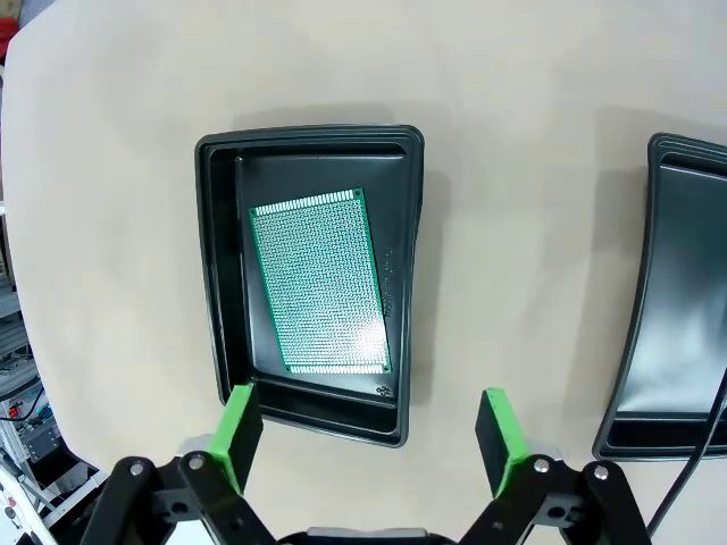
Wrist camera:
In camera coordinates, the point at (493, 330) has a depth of 237 millimeters.
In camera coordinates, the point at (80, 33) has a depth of 266 millimeters.
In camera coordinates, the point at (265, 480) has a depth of 332 millimeters.
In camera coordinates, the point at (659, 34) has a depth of 157 millimeters.
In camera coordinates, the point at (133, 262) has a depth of 308 millimeters.
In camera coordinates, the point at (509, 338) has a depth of 235 millimeters.
